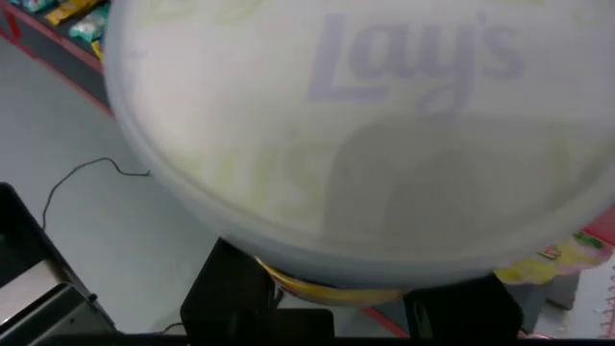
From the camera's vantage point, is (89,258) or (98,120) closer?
(89,258)

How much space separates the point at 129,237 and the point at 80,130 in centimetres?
65.4

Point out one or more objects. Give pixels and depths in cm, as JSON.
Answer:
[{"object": "pale floor", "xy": [106, 259], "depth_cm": 122.7}]

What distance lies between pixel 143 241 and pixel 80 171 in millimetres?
516

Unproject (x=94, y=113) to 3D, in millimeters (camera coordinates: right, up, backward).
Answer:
(-1047, 291, -1550)

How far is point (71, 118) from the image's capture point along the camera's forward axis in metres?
1.539

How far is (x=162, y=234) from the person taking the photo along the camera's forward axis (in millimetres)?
1248

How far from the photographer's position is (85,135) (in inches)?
58.98

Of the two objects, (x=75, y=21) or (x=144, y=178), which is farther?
(x=144, y=178)

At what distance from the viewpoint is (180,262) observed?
118.5cm

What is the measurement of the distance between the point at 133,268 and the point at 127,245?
101 mm

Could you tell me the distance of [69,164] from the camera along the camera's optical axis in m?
1.435

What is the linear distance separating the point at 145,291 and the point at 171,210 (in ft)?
1.033

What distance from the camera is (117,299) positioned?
3.785 feet

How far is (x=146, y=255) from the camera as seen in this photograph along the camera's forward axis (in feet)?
3.992

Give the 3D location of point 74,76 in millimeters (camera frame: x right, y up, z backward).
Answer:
(-1125, 468, -1519)

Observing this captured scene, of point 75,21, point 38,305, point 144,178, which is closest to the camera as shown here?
point 38,305

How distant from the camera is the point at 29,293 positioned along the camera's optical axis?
1.455 feet
